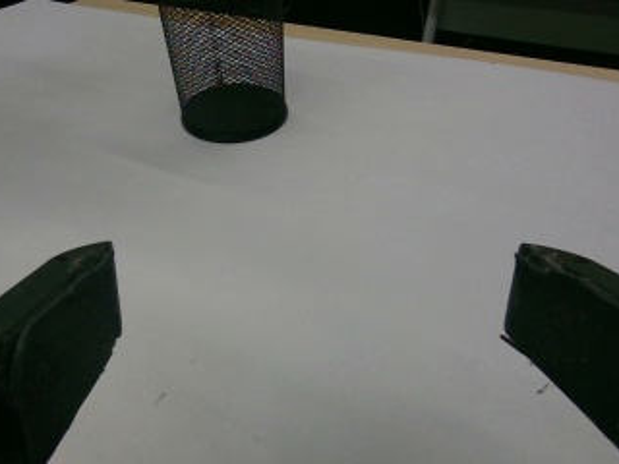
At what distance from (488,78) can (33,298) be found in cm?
40.0

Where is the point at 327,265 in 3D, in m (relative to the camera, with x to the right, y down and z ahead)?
(0.009, 0.017, 0.220)

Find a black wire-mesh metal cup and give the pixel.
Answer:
(233, 66)

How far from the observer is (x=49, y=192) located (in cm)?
25.6

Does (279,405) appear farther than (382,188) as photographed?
No

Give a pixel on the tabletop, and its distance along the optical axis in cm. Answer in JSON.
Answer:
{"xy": [349, 223], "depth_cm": 24.3}

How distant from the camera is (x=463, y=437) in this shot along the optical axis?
16.2 centimetres

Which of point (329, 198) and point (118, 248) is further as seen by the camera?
point (329, 198)

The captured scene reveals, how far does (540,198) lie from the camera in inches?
10.40

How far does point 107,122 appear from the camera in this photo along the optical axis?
12.48 inches

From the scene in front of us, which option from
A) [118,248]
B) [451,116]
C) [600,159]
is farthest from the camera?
[451,116]

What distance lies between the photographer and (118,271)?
0.212 meters

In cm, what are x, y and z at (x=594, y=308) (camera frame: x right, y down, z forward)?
(4.7, 1.3, 7.3)

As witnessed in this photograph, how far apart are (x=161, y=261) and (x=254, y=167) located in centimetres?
9.5

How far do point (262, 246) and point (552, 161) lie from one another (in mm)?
204

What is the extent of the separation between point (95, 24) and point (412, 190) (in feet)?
1.445

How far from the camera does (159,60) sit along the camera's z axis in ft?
1.315

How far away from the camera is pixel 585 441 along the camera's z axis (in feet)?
0.537

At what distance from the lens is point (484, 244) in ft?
0.770
